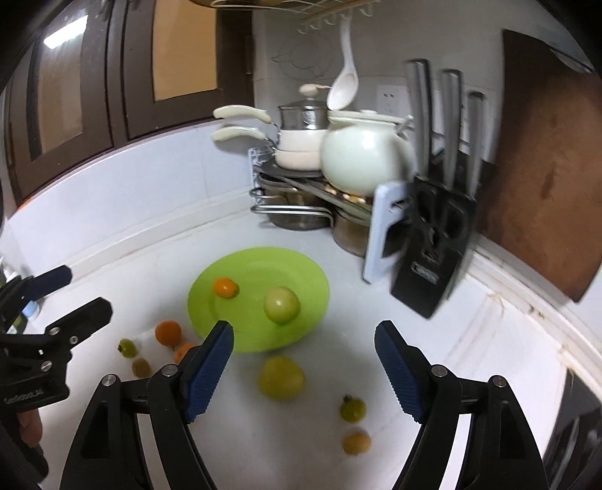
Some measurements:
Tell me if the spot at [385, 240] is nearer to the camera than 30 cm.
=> Nope
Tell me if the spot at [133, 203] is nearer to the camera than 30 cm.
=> Nope
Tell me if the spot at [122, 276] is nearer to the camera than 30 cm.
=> Nope
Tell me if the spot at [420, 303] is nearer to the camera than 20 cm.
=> Nope
